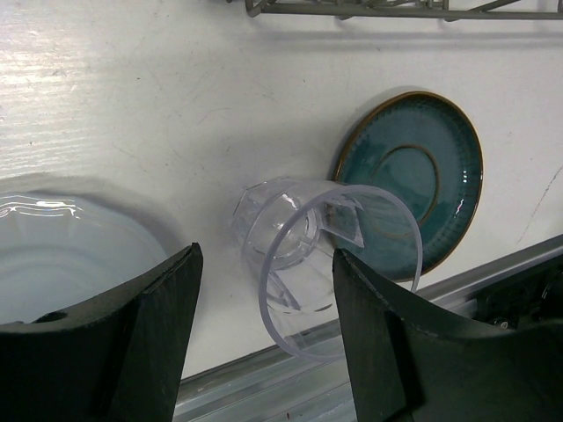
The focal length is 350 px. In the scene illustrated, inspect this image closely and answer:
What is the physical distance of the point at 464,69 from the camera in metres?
0.261

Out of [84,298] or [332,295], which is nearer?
[84,298]

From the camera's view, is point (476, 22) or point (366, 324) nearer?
point (366, 324)

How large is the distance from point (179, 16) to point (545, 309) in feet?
1.377

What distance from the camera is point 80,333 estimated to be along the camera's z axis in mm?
61

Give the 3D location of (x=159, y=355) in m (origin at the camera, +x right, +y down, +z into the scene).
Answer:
(-0.035, 0.042, 0.100)

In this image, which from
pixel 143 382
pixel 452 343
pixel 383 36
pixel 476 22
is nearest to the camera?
pixel 452 343

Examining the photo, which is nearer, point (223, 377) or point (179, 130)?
point (179, 130)

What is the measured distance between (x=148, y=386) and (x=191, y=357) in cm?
15.0

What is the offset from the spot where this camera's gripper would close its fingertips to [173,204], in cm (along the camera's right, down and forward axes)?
(-5.7, -2.3, 5.3)

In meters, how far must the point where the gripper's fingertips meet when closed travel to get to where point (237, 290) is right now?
0.093

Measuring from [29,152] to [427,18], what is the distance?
0.260m

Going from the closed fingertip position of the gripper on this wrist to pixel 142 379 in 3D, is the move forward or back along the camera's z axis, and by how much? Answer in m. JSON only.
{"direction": "back", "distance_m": 0.061}

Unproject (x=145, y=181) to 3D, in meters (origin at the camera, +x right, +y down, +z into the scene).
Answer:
(-0.076, -0.018, 0.194)

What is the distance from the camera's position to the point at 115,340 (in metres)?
0.074

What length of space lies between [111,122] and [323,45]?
0.134 m

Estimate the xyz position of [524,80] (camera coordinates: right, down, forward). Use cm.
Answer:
(20.7, -11.3, 28.9)

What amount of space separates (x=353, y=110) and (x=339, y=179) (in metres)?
0.048

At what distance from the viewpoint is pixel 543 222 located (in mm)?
348

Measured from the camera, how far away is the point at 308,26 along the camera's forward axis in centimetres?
20.7

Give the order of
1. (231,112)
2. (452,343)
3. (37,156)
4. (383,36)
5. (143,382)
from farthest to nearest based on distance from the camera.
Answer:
1. (383,36)
2. (231,112)
3. (37,156)
4. (143,382)
5. (452,343)

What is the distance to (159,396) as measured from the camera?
100 millimetres

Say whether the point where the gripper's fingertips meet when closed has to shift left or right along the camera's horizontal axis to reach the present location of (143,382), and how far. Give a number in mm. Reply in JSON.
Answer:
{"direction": "left", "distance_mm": 30}

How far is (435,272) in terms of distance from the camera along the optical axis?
0.303m

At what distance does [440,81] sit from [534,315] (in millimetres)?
271

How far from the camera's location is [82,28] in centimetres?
16.5

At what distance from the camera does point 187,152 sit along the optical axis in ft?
0.652
